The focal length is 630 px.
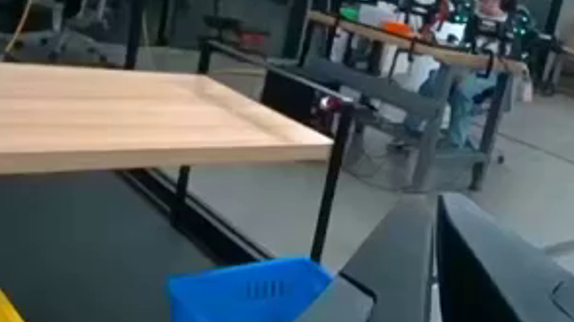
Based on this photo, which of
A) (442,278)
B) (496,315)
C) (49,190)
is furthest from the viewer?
(49,190)

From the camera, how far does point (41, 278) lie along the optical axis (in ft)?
1.60

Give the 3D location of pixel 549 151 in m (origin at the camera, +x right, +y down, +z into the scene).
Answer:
(1.935, -0.068, 4.471)

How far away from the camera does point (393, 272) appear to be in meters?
0.07

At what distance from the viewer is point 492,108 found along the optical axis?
376.4cm

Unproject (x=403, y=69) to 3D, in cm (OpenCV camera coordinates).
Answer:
(66.9, -52.5, 357.2)

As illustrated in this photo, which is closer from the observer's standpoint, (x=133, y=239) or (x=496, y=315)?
(x=496, y=315)

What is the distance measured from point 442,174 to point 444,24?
0.87 meters

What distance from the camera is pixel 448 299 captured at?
93mm

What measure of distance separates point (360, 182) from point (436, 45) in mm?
810

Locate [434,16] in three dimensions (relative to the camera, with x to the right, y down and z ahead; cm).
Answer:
(82.8, -81.0, 345.8)

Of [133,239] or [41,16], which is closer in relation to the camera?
[133,239]

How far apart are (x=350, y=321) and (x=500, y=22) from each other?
3.70 m

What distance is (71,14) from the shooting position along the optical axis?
4229 millimetres

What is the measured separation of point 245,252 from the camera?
56.9cm

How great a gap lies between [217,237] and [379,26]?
304.8cm

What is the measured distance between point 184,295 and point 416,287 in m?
0.37

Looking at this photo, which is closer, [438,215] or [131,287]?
[438,215]

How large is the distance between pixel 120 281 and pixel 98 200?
152 mm

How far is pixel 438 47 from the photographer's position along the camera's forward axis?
3183 mm

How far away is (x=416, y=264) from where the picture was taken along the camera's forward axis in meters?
0.08

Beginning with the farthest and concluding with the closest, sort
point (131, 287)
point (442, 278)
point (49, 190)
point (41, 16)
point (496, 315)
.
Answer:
point (41, 16)
point (49, 190)
point (131, 287)
point (442, 278)
point (496, 315)

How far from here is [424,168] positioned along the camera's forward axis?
3.38 m
